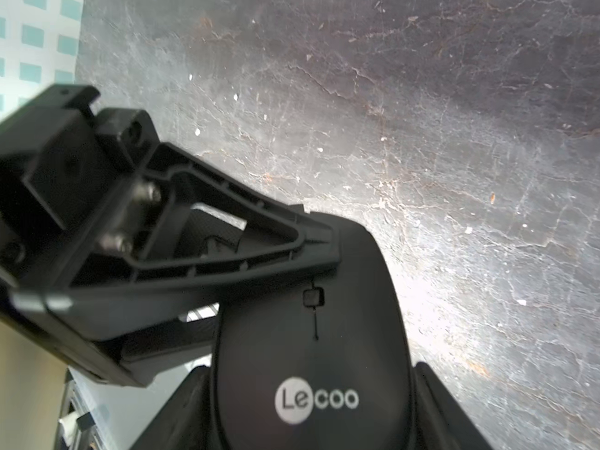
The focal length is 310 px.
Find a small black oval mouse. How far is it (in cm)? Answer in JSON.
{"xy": [313, 397], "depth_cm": 7.9}
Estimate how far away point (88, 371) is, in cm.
11.4
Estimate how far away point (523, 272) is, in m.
0.20
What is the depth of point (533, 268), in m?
0.20
